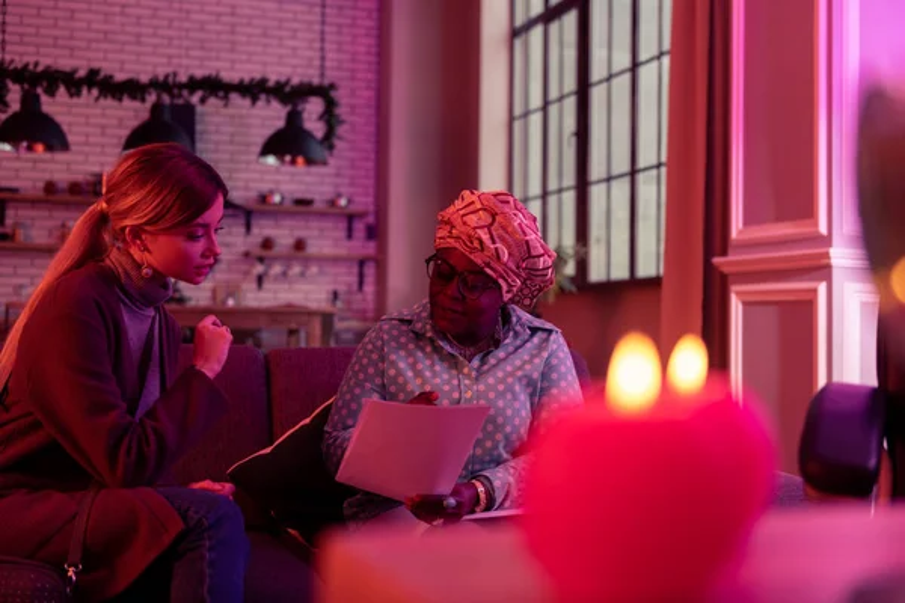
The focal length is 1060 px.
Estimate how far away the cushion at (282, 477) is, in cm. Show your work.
Endpoints: (227, 476), (333, 403)
Real size: about 24.6 cm
Size in the image = sqrt((333 - 227)^2 + (476 - 403)^2) = 129 px
Distance = focal length * real size / size in the image = 1060 * 24.6 / 129 = 202.1 cm
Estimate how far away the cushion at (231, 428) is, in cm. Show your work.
Endpoints: (185, 344), (185, 485)
Real size: about 29.8 cm
Size in the image = 485 - 344 = 141 px
Distance = focal length * real size / size in the image = 1060 * 29.8 / 141 = 224.0 cm
